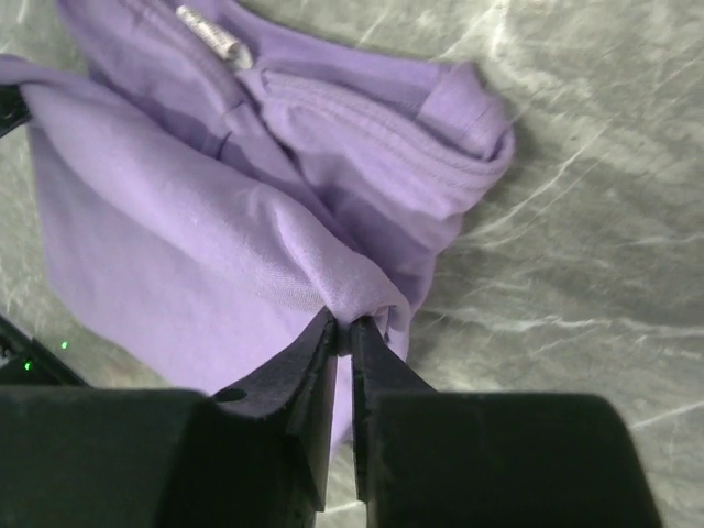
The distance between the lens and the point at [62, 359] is 482 millimetres.
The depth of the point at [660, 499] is 181 millimetres.
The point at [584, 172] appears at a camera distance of 143 millimetres.
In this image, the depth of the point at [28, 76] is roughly 200 millimetres.
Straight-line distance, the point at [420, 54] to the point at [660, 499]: 206 millimetres.
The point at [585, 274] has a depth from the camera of 157 millimetres.
